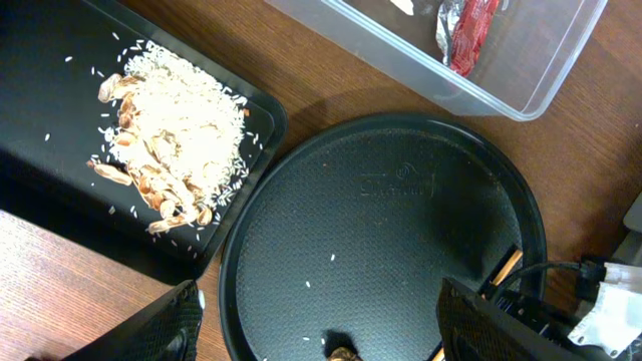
**Using a camera-centered coordinate system with x right, y down, z forward, where is the small red wrapper, in centimeters?**
[14.9, -15.1, 31.5]

